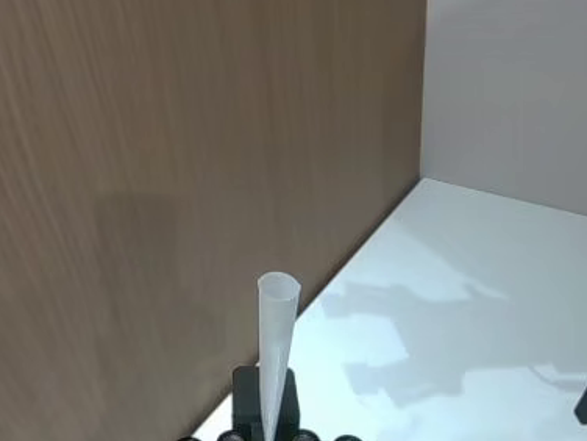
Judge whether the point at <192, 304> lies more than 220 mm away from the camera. Yes
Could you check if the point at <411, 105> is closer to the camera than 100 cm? Yes
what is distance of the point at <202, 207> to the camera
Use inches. 17.1 in
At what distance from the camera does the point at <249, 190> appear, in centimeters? 48.0 cm
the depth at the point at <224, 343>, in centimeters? 50.7 cm
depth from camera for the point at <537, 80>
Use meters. 0.661 m
